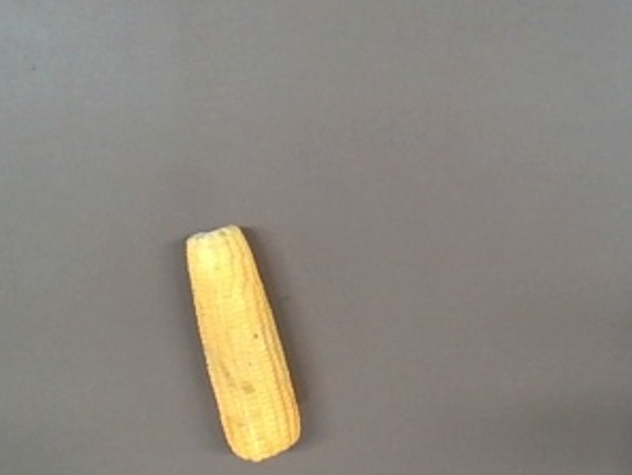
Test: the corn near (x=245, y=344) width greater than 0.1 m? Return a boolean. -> false
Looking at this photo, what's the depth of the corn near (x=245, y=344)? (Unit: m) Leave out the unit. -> 0.520
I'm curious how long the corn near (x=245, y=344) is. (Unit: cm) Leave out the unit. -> 15.2
